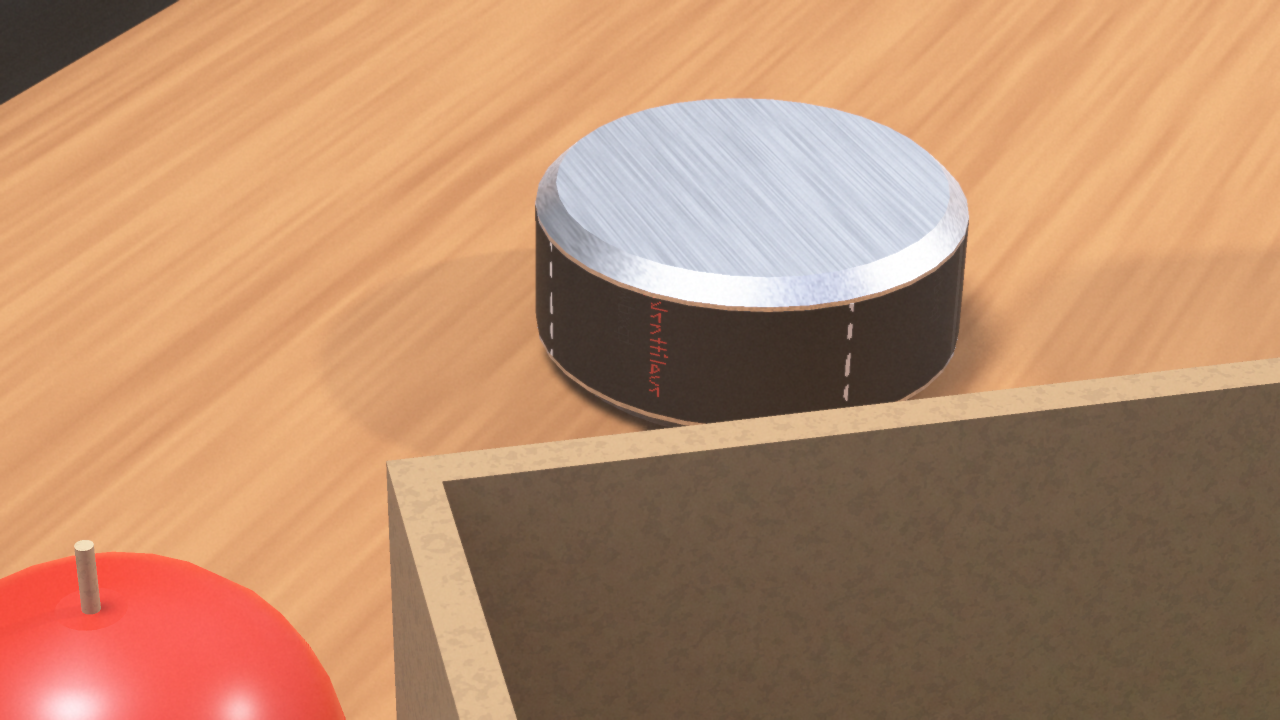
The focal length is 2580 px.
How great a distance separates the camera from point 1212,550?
0.29 metres

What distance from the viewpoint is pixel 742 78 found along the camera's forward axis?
24.86 inches

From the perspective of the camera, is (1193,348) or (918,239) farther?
(1193,348)

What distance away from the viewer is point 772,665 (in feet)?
0.93

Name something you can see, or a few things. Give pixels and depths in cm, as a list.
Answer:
- can (748,262): 47.8 cm

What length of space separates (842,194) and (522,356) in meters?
0.07

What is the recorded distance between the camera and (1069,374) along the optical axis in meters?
0.51

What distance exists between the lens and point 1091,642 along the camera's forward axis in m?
0.29

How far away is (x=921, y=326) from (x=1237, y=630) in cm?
19.8

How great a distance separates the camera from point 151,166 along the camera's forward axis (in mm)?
585

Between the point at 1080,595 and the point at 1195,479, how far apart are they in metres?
0.02

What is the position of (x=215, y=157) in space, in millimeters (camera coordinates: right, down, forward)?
(-97, -46, 590)

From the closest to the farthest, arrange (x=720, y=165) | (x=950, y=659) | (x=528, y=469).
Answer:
(x=528, y=469), (x=950, y=659), (x=720, y=165)

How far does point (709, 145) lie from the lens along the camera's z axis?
520 mm

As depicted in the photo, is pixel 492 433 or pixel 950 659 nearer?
pixel 950 659

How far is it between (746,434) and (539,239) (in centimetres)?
23.7

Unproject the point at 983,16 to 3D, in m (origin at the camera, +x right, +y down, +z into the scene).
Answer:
(0.089, -0.089, 0.667)

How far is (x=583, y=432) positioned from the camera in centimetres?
49.2
